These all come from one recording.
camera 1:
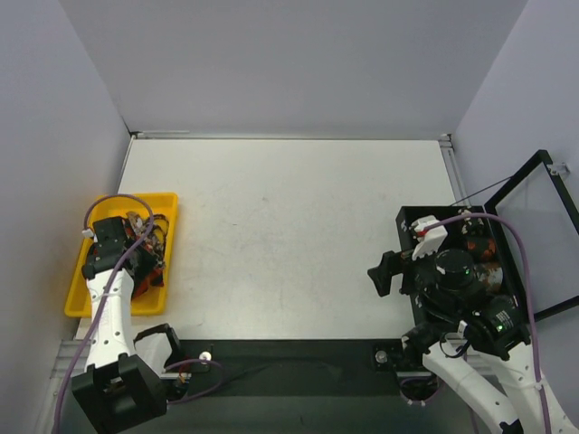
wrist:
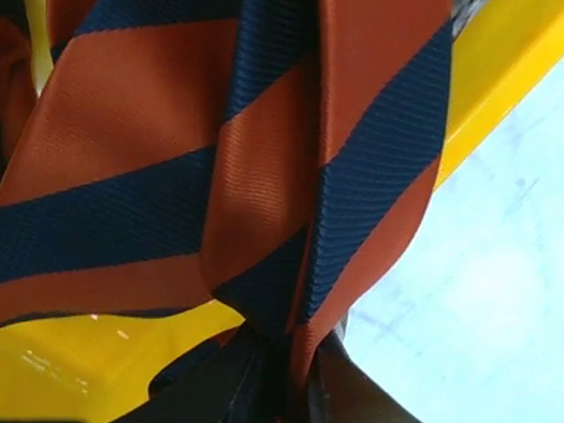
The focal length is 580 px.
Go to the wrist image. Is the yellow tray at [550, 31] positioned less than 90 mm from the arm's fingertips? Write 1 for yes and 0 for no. 0
